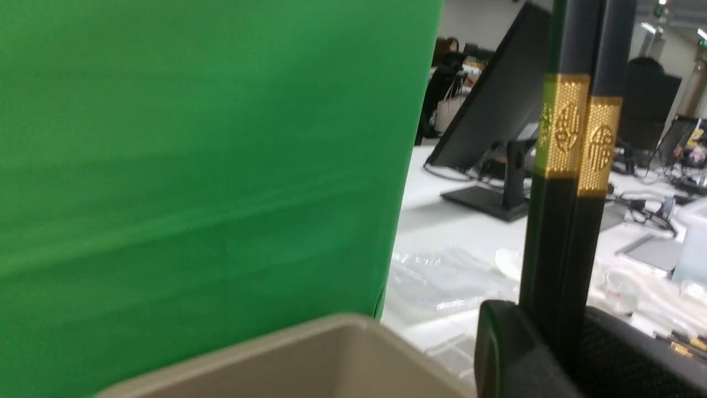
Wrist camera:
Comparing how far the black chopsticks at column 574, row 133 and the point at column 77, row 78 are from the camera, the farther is the point at column 77, row 78.
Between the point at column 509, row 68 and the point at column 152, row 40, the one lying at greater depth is the point at column 509, row 68.
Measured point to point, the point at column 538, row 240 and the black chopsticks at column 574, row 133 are 21 millimetres apart.
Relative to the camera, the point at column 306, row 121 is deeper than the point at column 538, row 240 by 232 millimetres.
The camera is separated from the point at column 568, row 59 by 87 millimetres.
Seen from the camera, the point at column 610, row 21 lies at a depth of 84 millimetres.
